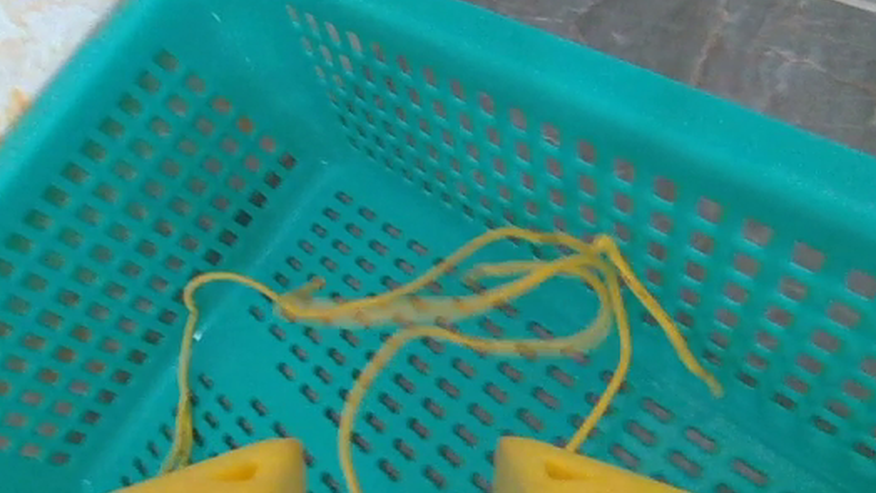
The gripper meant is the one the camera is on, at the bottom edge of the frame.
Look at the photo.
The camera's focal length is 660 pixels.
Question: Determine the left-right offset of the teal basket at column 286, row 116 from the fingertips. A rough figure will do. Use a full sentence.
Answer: Centering the tool tip on the teal basket at column 286, row 116 calls for a sideways translation of 5 cm left.

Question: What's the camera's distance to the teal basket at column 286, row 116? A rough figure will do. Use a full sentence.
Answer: The z-distance from the camera to the teal basket at column 286, row 116 is 27 cm.

